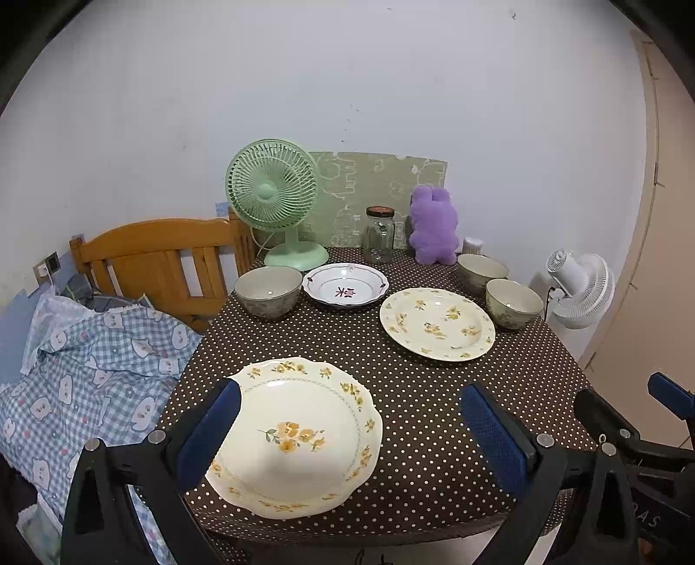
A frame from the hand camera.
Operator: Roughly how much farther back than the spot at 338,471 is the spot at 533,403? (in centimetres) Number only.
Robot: 7.5
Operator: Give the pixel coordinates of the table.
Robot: 426,417
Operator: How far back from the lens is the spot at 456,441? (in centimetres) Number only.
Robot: 27.8
